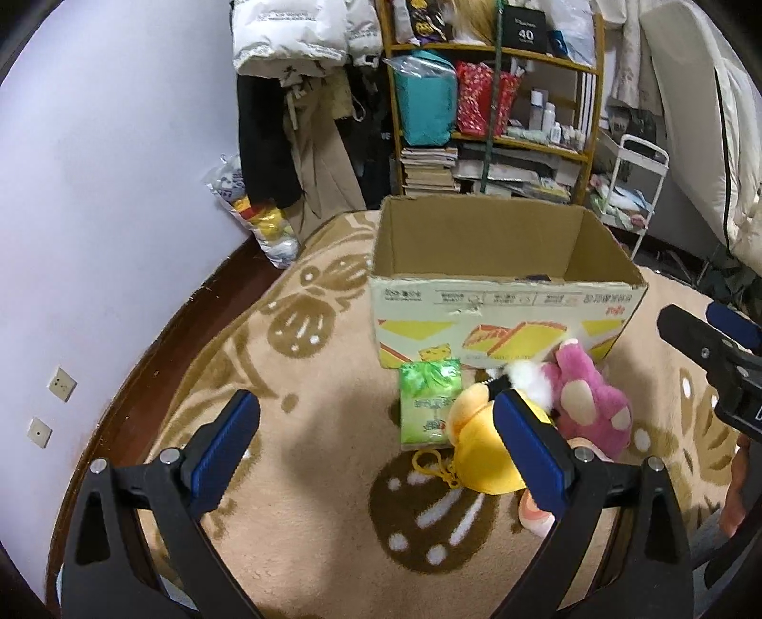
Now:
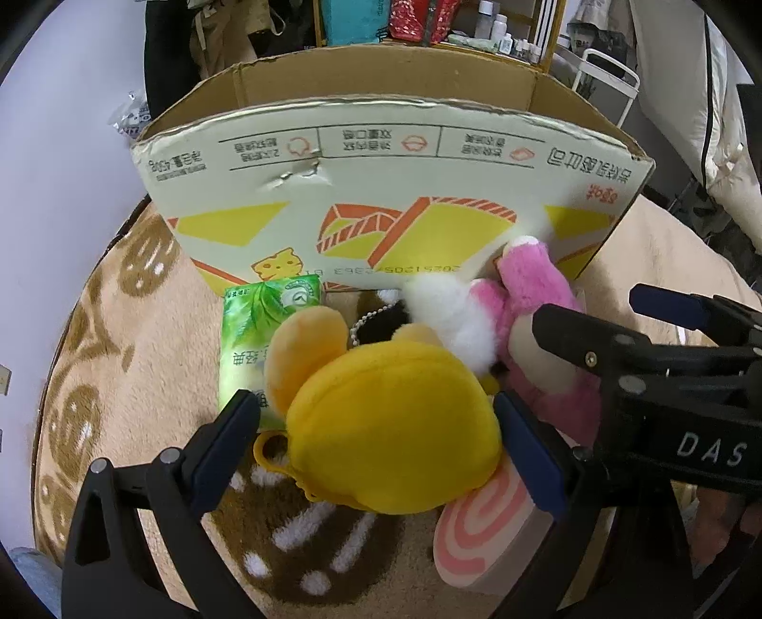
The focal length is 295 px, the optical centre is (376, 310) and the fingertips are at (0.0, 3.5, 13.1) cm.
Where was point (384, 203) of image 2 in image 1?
[504, 324]
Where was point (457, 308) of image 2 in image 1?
[533, 379]
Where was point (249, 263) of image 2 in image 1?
[418, 350]
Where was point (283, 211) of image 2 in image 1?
[452, 326]
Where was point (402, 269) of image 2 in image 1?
[503, 357]
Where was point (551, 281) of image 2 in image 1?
[583, 363]
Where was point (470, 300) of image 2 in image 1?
[540, 374]
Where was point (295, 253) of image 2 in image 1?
[449, 346]
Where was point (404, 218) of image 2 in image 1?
[511, 332]
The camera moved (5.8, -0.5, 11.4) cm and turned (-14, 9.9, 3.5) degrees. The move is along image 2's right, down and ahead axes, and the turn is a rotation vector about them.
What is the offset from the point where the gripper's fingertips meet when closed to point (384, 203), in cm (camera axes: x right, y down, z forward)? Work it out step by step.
In image 1: (504, 324)
Lens distortion: too large to triangulate
Depth by eye ~ 11.5 cm
Right of the camera ~ 0.3 cm
Down from the camera ~ -4.4 cm
Offset = (right, down, depth) - fingertips = (0.3, -4.4, 11.5) - (0.0, 3.5, 13.1) = (0.3, -7.9, -1.6) cm
Is that point where the fingertips would close? no
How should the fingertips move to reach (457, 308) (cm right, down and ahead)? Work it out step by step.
In image 1: (533, 379)
Lens distortion: too large to triangulate
Depth by eye ~ 12.4 cm
Right of the camera = (x - centre x) * depth / focal length = (457 - 376) * 12.4 / 295 = 3.4 cm
Down from the camera = (y - centre y) * depth / focal length = (308 - 310) * 12.4 / 295 = -0.1 cm
Offset = (right, down, depth) - fingertips = (3.4, -0.1, 12.4) - (0.0, 3.5, 13.1) = (3.4, -3.6, -0.7) cm
Is that point where the fingertips would close? no
